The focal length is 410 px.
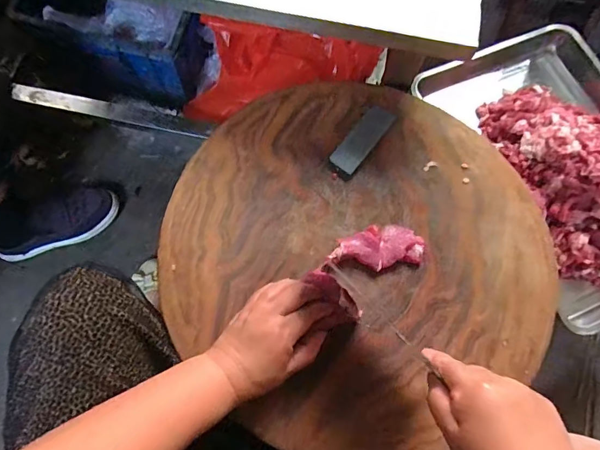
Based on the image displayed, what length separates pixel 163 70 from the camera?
87.2cm

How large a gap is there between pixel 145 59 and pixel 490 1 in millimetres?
822

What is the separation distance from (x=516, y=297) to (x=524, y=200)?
128mm

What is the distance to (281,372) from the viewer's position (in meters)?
0.40

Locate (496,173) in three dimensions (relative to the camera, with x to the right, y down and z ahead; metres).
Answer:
(0.253, -0.066, 0.542)

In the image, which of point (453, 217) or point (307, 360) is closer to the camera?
point (307, 360)

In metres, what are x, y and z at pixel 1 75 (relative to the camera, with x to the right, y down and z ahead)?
(-0.595, -0.299, 0.799)

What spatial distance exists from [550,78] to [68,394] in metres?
0.89

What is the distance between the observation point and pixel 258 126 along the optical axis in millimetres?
546

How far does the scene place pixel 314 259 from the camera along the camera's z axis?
1.620 feet

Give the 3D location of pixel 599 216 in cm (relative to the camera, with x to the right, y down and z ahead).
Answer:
(42.2, -1.2, 60.1)

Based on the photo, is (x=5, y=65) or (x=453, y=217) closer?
(x=453, y=217)

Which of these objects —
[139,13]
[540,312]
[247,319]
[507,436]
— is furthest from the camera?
[139,13]

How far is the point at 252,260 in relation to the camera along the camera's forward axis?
0.49 meters

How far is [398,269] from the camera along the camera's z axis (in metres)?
0.50

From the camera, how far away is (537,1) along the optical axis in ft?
3.18

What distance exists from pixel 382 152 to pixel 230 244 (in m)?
0.23

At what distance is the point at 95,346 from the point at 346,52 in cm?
70.6

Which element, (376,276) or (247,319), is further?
(376,276)

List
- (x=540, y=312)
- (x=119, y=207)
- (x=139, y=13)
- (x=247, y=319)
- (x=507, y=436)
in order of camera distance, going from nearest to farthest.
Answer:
1. (x=507, y=436)
2. (x=247, y=319)
3. (x=540, y=312)
4. (x=139, y=13)
5. (x=119, y=207)

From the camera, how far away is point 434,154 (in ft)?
1.80

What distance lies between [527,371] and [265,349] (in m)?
0.29

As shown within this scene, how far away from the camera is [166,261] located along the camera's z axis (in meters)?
0.48
